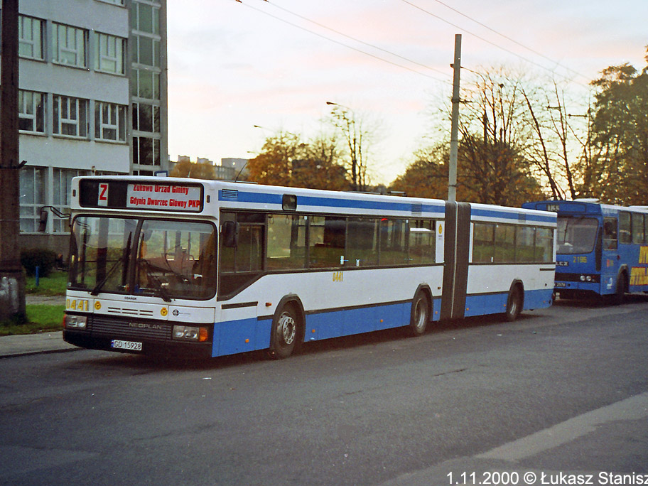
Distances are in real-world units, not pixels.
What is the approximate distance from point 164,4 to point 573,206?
126 feet

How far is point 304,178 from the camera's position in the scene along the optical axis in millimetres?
59854

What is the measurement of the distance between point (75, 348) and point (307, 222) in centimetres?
417

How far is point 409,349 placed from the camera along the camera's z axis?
14420mm

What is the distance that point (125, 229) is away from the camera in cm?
1136

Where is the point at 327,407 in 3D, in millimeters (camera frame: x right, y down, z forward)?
(42, 1740, 8937)

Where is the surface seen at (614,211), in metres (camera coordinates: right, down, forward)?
(8.97, -0.97, 25.97)

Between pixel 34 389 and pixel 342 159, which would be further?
pixel 342 159

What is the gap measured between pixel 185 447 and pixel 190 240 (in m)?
4.52

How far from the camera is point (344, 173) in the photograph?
6196 cm

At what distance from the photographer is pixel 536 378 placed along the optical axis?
37.0 feet

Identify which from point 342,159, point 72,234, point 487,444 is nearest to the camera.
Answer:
point 487,444

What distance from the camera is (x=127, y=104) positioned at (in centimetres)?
4285

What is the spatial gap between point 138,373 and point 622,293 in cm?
1966

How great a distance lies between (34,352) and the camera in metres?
12.7

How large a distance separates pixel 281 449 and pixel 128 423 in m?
1.71

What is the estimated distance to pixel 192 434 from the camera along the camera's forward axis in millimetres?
7504

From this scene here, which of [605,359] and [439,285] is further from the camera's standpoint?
[439,285]

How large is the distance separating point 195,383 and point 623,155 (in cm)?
4369

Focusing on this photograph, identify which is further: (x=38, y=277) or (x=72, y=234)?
(x=38, y=277)

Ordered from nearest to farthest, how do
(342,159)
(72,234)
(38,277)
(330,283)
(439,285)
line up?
(72,234)
(330,283)
(439,285)
(38,277)
(342,159)

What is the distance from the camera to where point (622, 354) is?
1408 cm

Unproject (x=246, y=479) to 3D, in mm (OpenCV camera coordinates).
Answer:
(-550, 1690, 6027)
